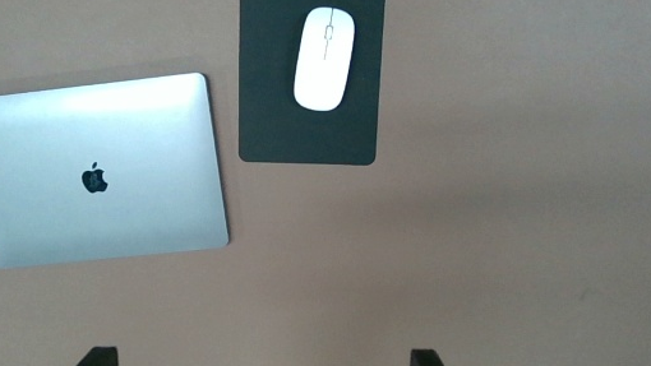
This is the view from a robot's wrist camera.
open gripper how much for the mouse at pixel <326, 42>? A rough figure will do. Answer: My estimate is 6 cm.
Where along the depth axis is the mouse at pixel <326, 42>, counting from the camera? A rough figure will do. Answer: Close to 55 cm.
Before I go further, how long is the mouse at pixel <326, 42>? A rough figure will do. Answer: Around 11 cm long.
